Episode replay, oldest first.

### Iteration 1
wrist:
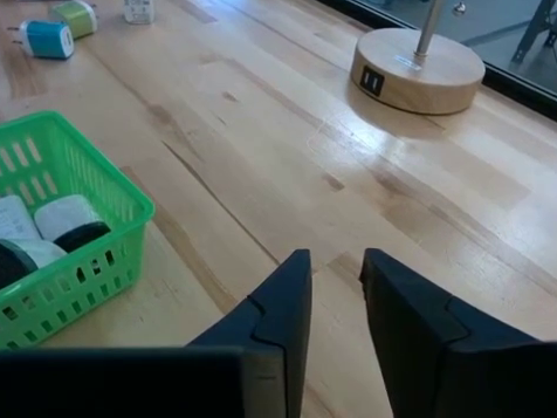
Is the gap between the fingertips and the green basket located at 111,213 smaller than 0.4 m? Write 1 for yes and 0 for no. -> 1

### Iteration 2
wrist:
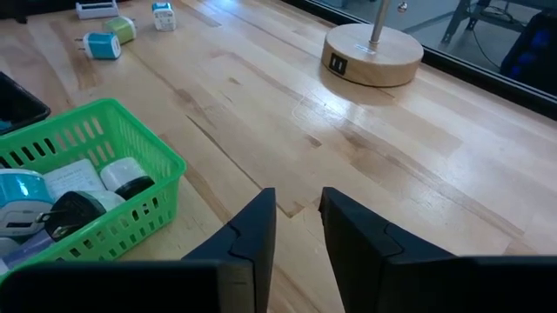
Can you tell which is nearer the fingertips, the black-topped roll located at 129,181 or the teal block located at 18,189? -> The black-topped roll
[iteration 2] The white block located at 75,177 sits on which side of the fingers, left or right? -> Left
